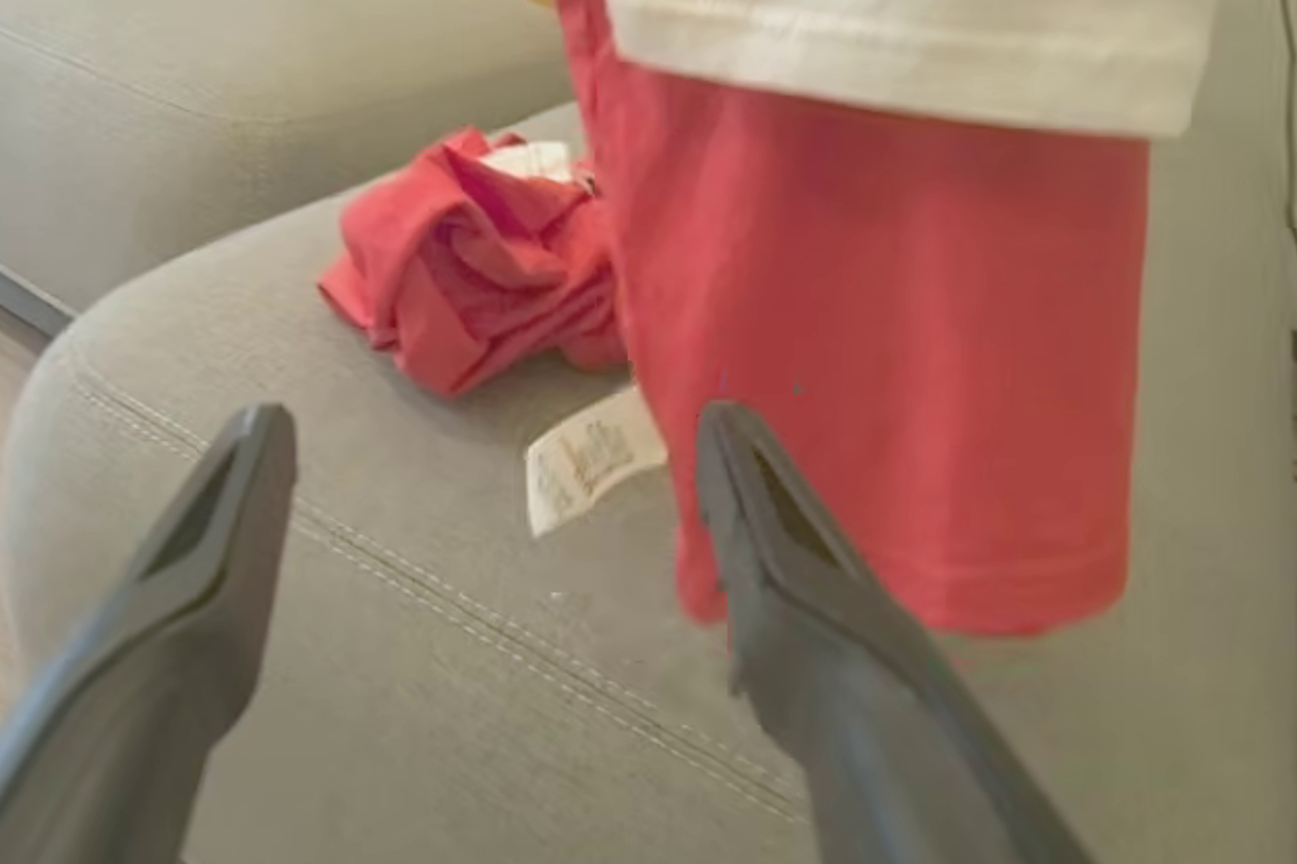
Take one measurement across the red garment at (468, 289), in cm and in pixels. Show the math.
Actual span ≈ 9.3 cm
Endpoints: (441, 143), (485, 377)
Span in the image = √((485 − 441)² + (377 − 143)²) = 238 px
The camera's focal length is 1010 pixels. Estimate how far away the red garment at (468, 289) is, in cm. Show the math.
Depth = focal length × actual span / span in the image = 1010 × 9.3 / 238 = 39.5 cm
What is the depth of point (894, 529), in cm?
24.6
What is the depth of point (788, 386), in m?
0.25
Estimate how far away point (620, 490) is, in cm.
38.5
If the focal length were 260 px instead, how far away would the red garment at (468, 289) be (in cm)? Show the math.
Depth = focal length × actual span / span in the image = 260 × 9.3 / 238 = 10.2 cm
